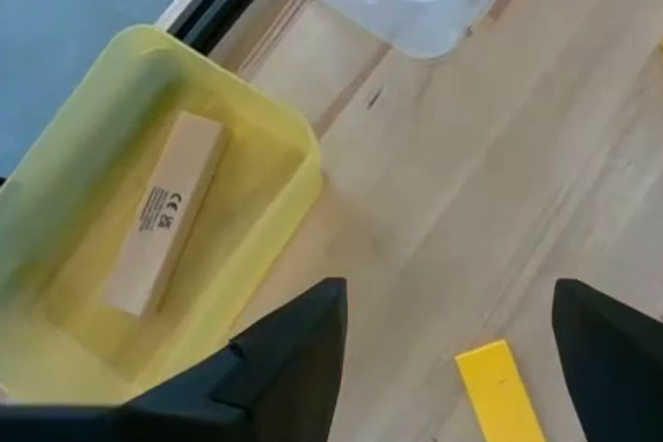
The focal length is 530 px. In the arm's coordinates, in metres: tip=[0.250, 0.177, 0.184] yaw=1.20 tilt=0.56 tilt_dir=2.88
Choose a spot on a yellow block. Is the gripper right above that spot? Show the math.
Yellow block: at (485, 364)
Going straight down, the gripper lands at: (455, 320)
Offset right in the picture ≈ 0.016 m
Offset up in the picture ≈ -0.024 m
Picture right, in the arm's axes = (cos(yaw), sin(yaw)) = (cos(1.20), sin(1.20)) = (0.362, 0.932)
Picture up, in the arm's axes = (-sin(yaw), cos(yaw)) = (-0.932, 0.362)
Move = offset right × picture right + offset up × picture up = 0.016 × (0.362, 0.932) + (-0.024) × (-0.932, 0.362) = (0.028, 0.006) m
Goal = tip + move = (0.250, 0.177) + (0.028, 0.006) = (0.278, 0.183) m
Distance to move = √(0.028² + 0.006²) = 0.029 m
Lined up (within 0.02 m)? 0.029 ≥ 0.02, so no
